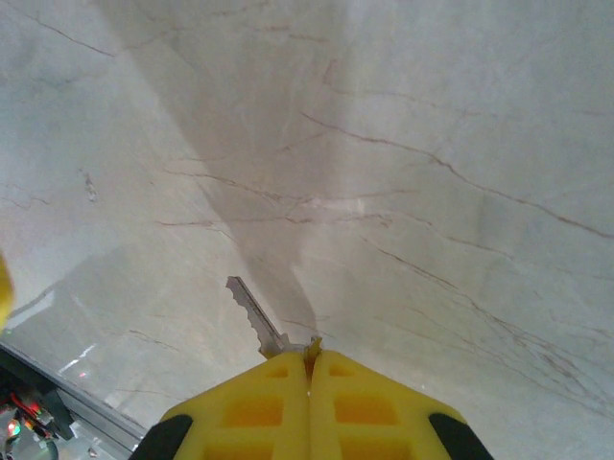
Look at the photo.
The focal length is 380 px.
**Question:** Work out how far the surface at (119, 136) is from the camera's viewpoint.
**Answer:** 4.4 in

**Question:** Work out how far the key @ (251, 310) is from the camera's viewpoint.
**Answer:** 4.4 in

**Question:** Work out how far the surface at (319, 106) is from the camera's viewpoint.
**Answer:** 3.0 in

